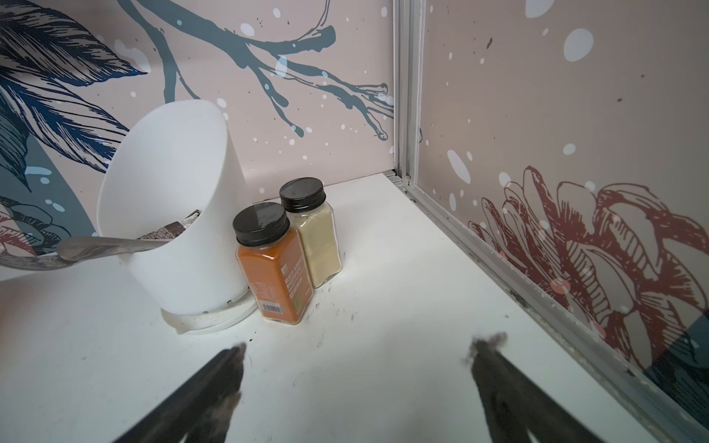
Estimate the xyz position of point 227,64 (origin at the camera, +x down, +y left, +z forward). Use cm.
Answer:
(-22.0, 19.3, 37.8)

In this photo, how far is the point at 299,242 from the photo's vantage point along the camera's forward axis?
22.5 centimetres

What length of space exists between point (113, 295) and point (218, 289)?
15.8 centimetres

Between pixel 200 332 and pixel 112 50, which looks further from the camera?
pixel 112 50

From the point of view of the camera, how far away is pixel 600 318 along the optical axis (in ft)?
0.84

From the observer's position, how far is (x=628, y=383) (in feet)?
0.68

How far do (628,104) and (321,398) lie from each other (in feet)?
1.11

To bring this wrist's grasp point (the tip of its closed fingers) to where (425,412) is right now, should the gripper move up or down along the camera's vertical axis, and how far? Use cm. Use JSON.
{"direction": "down", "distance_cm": 8.2}

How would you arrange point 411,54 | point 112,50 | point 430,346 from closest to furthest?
point 430,346, point 112,50, point 411,54

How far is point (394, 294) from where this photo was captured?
266 mm

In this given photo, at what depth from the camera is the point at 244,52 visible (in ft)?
1.24

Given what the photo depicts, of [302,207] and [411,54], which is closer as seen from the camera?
[302,207]

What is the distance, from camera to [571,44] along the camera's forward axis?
0.769 feet

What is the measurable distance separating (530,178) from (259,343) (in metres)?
0.35

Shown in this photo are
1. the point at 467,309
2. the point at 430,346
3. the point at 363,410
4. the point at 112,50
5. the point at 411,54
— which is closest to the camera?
the point at 363,410

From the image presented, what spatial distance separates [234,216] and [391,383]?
0.598ft

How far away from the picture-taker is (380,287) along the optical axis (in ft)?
0.90

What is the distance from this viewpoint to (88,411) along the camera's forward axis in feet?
0.63

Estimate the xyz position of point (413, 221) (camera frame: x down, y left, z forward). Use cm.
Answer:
(0.2, -9.0, 37.3)

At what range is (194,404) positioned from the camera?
70 mm

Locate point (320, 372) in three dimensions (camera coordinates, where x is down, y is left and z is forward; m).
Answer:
(0.120, 0.028, 0.208)

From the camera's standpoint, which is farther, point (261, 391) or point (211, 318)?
point (211, 318)

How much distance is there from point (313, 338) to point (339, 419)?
0.07m

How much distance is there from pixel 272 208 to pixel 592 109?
307 mm

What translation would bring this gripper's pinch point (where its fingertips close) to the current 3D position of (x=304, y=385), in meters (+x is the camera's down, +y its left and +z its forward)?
(0.074, 0.040, 0.105)

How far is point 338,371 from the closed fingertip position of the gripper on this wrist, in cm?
13.3

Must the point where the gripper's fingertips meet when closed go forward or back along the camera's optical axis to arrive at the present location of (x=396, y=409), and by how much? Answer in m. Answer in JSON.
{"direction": "forward", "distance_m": 0.090}
